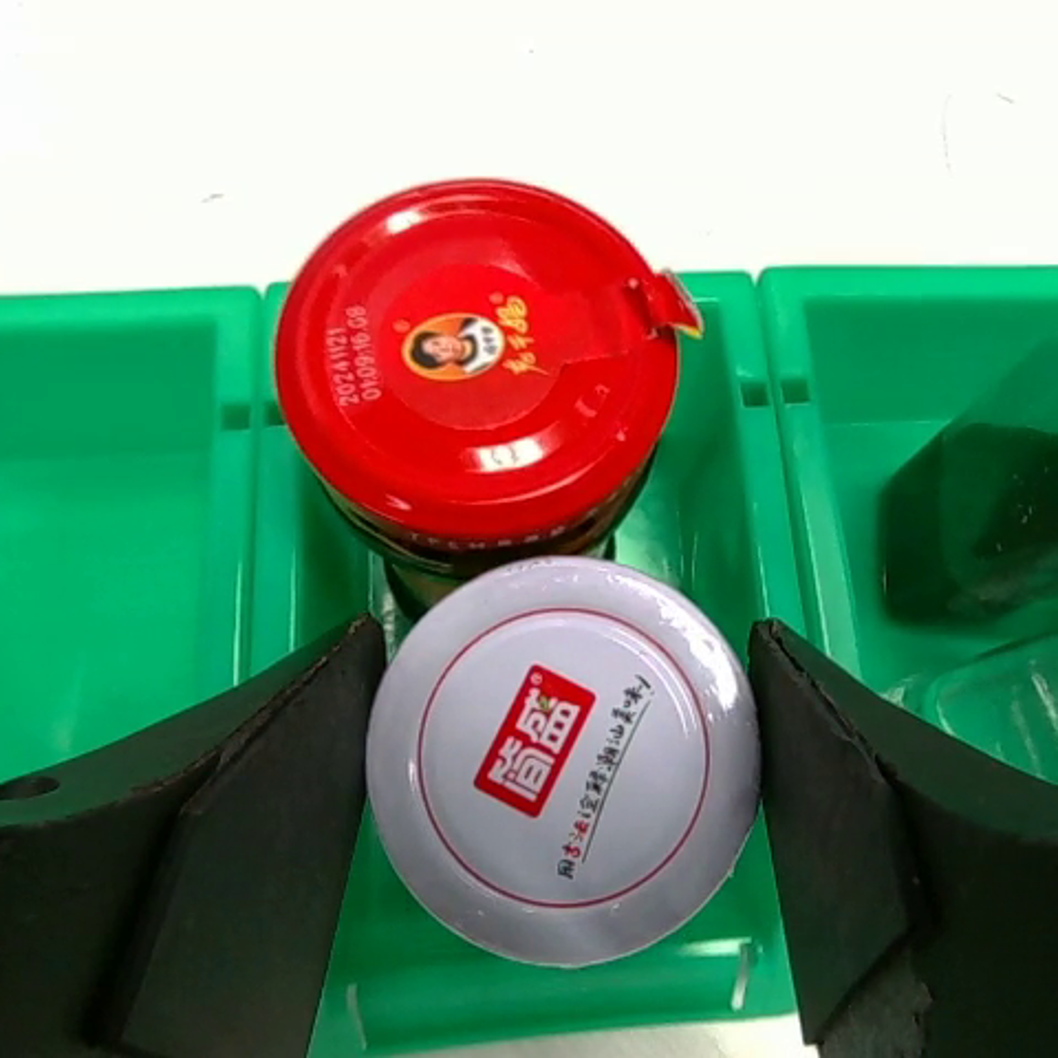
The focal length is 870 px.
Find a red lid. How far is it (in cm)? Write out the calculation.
Position in the image: (479, 342)
Edges: (301, 273), (650, 448)
Span in pixels = √((650 - 301)² + (448 - 273)²) = 390 px
Actual span ≈ 6.3 cm
Distance = focal length · actual span / span in pixels = 870 · 6.3 / 390 = 14.1 cm
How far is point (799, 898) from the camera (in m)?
0.112
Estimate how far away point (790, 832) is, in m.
0.117
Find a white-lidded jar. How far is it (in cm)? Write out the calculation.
Position in the image: (563, 765)
Edges: (563, 558), (563, 964)
Span in pixels = 964 - 558 = 406 px
Actual span ≈ 5.7 cm
Distance = focal length · actual span / span in pixels = 870 · 5.7 / 406 = 12.2 cm
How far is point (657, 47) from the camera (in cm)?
33.6
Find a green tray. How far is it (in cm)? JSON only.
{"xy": [411, 986], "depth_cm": 19.3}
